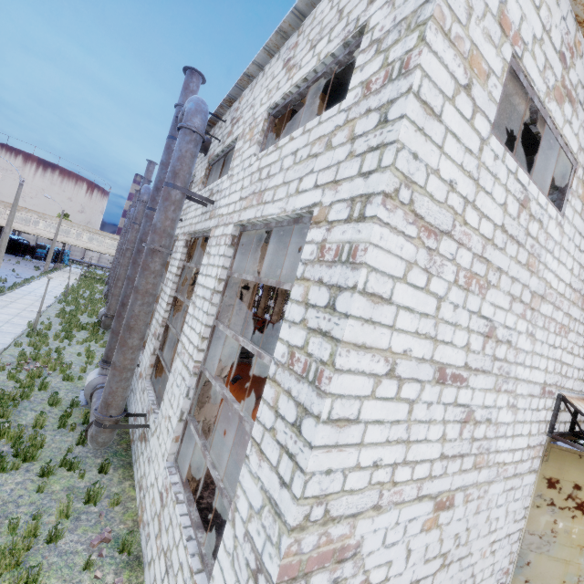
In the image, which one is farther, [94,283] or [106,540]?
[94,283]

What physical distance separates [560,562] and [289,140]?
1023 centimetres

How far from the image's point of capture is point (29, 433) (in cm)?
835

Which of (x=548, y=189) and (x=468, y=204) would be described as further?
(x=548, y=189)

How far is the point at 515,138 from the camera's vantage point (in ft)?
25.4

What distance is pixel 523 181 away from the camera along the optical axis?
166 inches

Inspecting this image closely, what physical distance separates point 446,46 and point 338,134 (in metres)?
1.32

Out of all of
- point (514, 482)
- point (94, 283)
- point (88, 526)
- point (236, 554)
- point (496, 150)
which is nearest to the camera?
point (236, 554)

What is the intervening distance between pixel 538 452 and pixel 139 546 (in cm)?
849

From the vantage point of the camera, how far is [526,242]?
178 inches

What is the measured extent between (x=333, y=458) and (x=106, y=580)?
5626mm

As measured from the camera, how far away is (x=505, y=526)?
5629mm

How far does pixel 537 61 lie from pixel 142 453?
36.3 ft

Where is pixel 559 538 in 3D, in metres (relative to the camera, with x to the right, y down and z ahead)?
(5.74, 5.29, 6.25)

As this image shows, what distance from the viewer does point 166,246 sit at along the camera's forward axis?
24.8ft

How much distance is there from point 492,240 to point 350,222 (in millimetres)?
2291

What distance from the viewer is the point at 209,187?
888cm

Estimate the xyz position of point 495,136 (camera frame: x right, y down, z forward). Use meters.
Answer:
(2.61, -1.99, 3.74)

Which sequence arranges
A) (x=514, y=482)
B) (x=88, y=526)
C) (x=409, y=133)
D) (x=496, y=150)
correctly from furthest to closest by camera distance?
(x=88, y=526) > (x=514, y=482) > (x=496, y=150) > (x=409, y=133)

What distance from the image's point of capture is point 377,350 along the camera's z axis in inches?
120

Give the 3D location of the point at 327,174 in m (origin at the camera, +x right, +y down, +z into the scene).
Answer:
(0.44, -1.48, 3.68)

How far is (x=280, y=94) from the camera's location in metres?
5.76

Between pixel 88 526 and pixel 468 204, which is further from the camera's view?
pixel 88 526
